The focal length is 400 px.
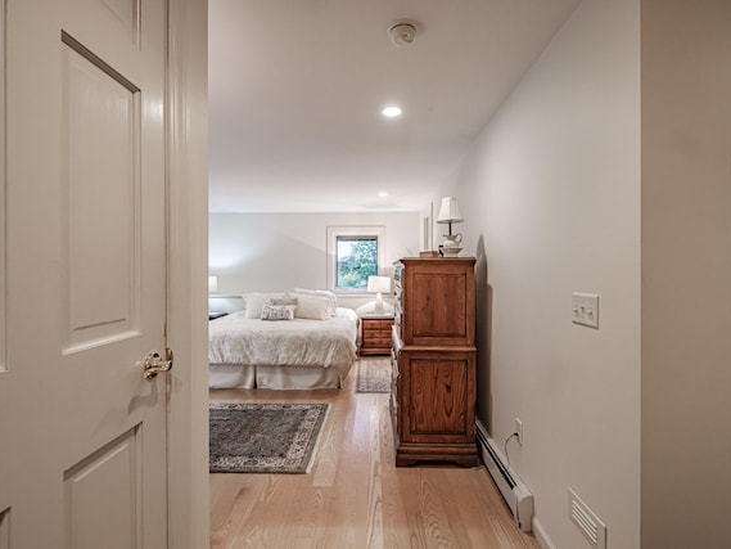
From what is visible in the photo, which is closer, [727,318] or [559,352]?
[727,318]

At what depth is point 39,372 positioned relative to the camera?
709mm

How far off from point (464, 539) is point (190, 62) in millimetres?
2253

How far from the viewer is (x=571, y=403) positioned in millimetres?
1615

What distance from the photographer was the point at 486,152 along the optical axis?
2862mm

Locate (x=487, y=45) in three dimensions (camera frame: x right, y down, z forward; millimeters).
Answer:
(558, -1045, 1846)

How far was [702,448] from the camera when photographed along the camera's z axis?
1.21m

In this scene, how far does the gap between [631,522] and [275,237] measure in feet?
20.6

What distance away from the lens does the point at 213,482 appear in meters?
2.43

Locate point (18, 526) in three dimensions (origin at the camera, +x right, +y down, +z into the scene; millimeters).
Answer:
(-574, 417, 669)

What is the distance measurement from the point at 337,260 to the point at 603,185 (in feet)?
18.4

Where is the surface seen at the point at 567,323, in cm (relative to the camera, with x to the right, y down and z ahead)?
(83, 20, 166)

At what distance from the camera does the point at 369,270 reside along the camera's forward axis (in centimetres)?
683

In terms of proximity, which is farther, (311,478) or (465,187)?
(465,187)

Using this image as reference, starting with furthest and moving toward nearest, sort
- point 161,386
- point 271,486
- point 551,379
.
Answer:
point 271,486, point 551,379, point 161,386

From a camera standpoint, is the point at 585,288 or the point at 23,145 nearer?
the point at 23,145

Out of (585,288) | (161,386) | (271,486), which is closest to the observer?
(161,386)

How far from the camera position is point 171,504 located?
44.1 inches

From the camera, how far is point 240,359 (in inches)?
168

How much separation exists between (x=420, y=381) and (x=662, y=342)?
1.65m

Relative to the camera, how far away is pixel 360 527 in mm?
1999

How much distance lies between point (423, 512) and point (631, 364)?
1.42 m

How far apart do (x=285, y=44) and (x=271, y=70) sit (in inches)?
10.3
